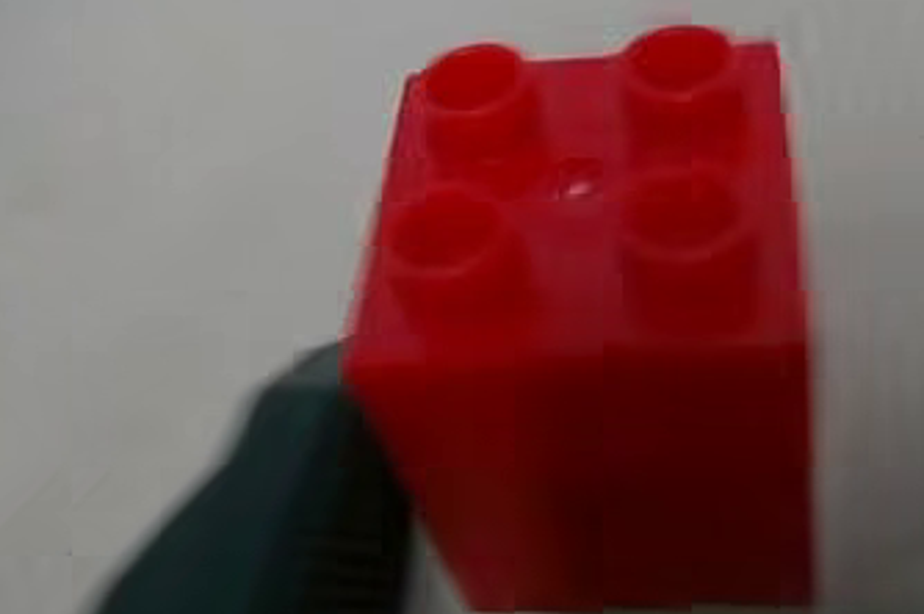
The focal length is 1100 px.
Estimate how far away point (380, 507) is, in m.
0.083
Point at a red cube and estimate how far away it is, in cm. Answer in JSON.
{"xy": [582, 369], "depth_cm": 6.8}
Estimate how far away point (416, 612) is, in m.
0.091
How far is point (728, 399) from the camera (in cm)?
6.8
